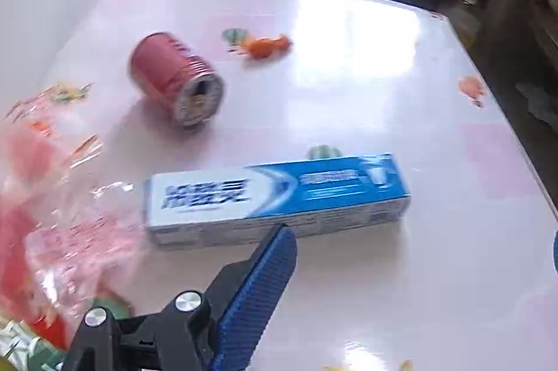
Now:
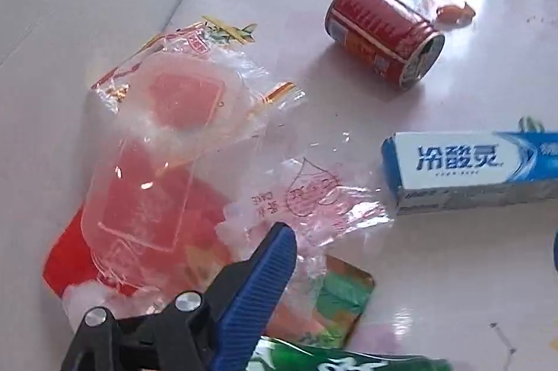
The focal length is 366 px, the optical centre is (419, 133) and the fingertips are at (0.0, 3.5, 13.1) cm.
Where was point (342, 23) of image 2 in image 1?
[138, 74]
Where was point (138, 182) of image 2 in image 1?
out of view
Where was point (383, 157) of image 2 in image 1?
[150, 197]
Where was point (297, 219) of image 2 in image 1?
[75, 250]
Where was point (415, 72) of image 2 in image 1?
[200, 114]
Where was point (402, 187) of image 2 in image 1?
[147, 225]
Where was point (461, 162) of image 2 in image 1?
[206, 199]
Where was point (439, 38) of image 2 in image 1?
[213, 77]
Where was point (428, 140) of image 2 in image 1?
[182, 179]
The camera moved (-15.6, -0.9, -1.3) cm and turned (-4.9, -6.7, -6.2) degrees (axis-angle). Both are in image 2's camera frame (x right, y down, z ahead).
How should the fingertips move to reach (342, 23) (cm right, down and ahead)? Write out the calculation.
In image 1: (138, 74)
Lens distortion: too large to triangulate
Depth by eye: about 30.1 cm
Right of the camera: about -6.7 cm
Down from the camera: about -9.6 cm
Offset = (right, down, depth) - fingertips = (-6.7, -9.6, 30.1) - (0.0, 3.5, 13.1) = (-6.7, -13.1, 17.0) cm
Between the fingers? no
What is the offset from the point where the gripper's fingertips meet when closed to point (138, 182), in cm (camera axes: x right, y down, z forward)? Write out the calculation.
In image 1: out of view, so can't triangulate
Depth by eye: about 20.1 cm
Right of the camera: about -19.9 cm
Down from the camera: about 3.4 cm
Offset = (right, down, depth) - fingertips = (-19.9, 3.4, 20.1) - (0.0, 3.5, 13.1) = (-19.9, -0.1, 7.0) cm
Between the fingers? no
